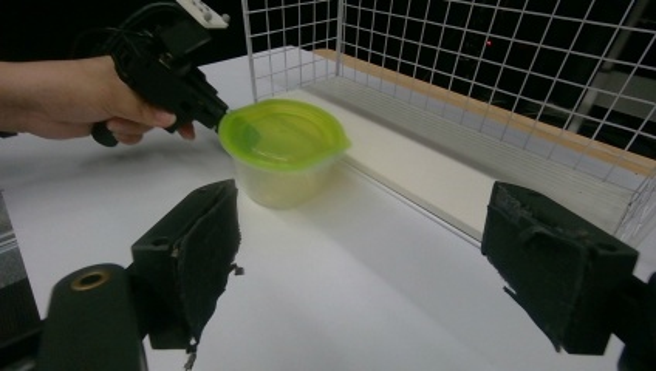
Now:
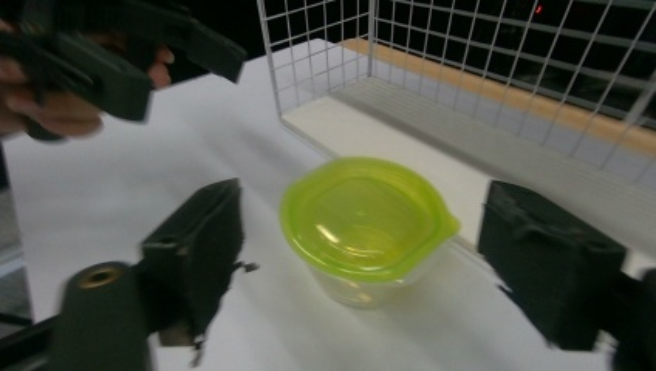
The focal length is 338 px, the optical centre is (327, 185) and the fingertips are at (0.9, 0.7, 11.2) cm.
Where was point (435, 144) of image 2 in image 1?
[391, 128]
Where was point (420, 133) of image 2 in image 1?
[379, 120]
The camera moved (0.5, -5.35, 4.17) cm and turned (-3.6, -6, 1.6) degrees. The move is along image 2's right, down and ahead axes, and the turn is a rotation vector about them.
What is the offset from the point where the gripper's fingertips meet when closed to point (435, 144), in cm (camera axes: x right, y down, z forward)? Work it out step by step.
Match in image 1: (391, 128)
Lens distortion: small
Corrected for the turn = (391, 128) rotated by (3.6, 6, -1.6) degrees = (428, 102)
Shift in y = 102 - 144 = -42 px
Pixels from centre = 102 - 185 = -83 px
Depth = (focal length * move down - pixels from centre * move ahead) / shift = (338 * (-5.35) - (-83) * 4.17) / (-42) = (-1808.3 - (-346.11)) / (-42) = -1462.19 / (-42) = 34.8 cm
Right of the camera = (x - centre x) * depth / focal length = (435 - 327) * 34.8 / 338 = 11.1 cm
Down from the camera = (y - centre y) * depth / focal length = (144 - 185) * 34.8 / 338 = -4.2 cm
Offset = (right, down, depth) - fingertips = (11.1, -4.2, 34.8) - (0.9, 0.7, 11.2) = (10.2, -4.9, 23.6) cm
Would closing now pinch that exact spot? no
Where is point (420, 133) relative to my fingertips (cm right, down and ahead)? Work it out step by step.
Match in image 1: (379, 120)
Lens distortion: small
Corrected for the turn = (379, 120) rotated by (3.6, 6, -1.6) degrees = (415, 94)
Shift in y = 94 - 133 = -39 px
Pixels from centre = 94 - 185 = -91 px
Depth = (focal length * move down - pixels from centre * move ahead) / shift = (338 * (-5.35) - (-91) * 4.17) / (-39) = (-1808.3 - (-379.47)) / (-39) = -1428.83 / (-39) = 36.6 cm
Right of the camera = (x - centre x) * depth / focal length = (420 - 327) * 36.6 / 338 = 10.1 cm
Down from the camera = (y - centre y) * depth / focal length = (133 - 185) * 36.6 / 338 = -5.6 cm
Offset = (right, down, depth) - fingertips = (10.1, -5.6, 36.6) - (0.9, 0.7, 11.2) = (9.2, -6.3, 25.4) cm
Would closing now pinch that exact spot? no
